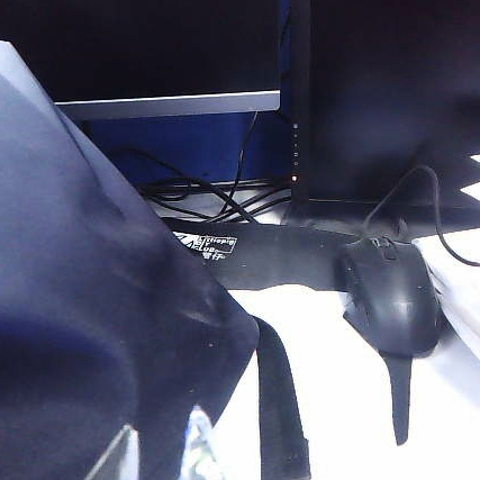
Query: Which way does the monitor near <168, 29> slide in the picture if it's pulled toward the mouse near <392, 295>, right or left?
Result: Right.
Query: Suppose the robot spins its wrist half a turn around the camera's viewing axis. Would the monitor near <168, 29> then appear right or left of the mouse near <392, 295>?
Result: Right.
